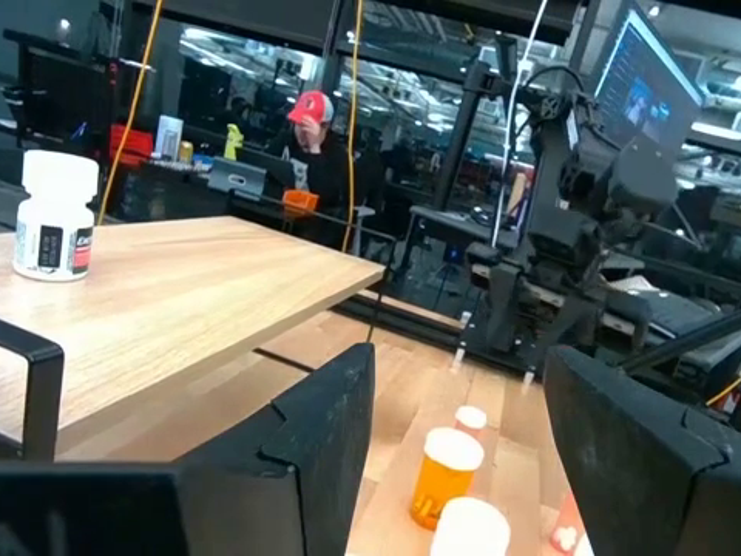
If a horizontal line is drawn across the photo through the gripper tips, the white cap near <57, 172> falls above it.
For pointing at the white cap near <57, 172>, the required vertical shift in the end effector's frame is up.
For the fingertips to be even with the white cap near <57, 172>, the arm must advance 17.1 centimeters.
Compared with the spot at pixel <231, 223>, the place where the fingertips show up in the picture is lower.
